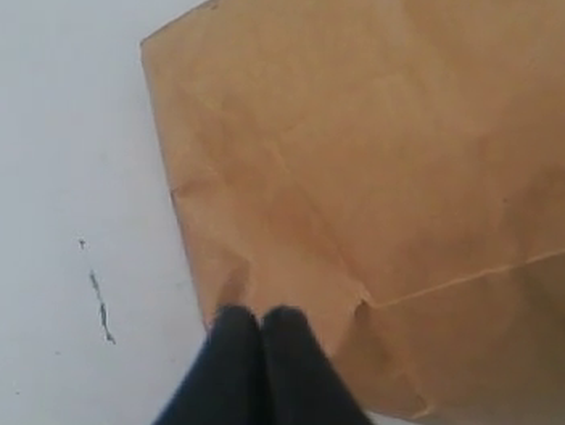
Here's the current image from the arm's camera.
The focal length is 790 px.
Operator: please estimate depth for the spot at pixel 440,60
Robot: 23.6 cm
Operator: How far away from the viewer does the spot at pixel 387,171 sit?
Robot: 25.9 cm
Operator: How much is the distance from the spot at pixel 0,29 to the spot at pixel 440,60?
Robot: 21.6 cm
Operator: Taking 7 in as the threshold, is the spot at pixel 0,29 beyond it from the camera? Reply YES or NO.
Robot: YES
